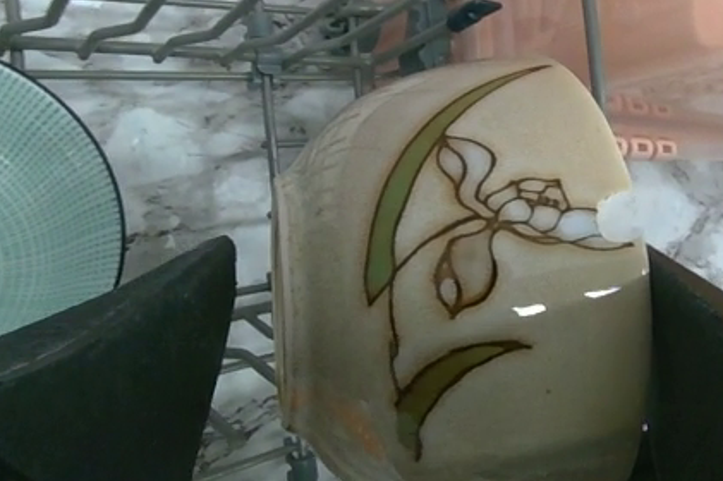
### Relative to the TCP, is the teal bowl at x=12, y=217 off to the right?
no

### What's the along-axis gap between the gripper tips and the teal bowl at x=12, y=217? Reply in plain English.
The fingertips would draw level with the teal bowl at x=12, y=217 after a forward move of 4.5 centimetres.

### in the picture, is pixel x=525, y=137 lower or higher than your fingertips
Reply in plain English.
In the picture, pixel x=525, y=137 appears higher than the fingertips.

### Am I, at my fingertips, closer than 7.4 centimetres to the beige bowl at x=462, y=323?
yes

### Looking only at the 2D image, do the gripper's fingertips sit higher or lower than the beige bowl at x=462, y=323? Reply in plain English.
In the 2D image, the gripper's fingertips appear higher than the beige bowl at x=462, y=323.

